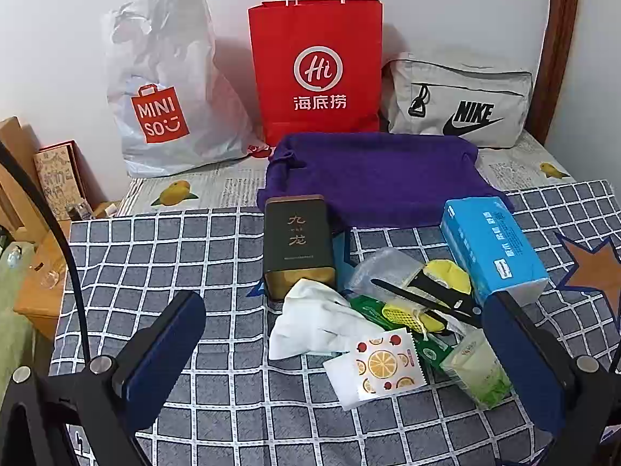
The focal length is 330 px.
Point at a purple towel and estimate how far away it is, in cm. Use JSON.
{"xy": [377, 175], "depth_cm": 55.7}
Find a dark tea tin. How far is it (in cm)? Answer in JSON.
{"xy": [299, 242], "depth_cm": 36.2}
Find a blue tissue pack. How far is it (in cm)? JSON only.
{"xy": [490, 248], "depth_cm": 36.2}
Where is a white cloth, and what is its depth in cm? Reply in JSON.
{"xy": [318, 320], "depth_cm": 30.7}
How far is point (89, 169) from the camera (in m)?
0.708
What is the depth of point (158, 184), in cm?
53.5
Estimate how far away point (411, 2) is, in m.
0.615
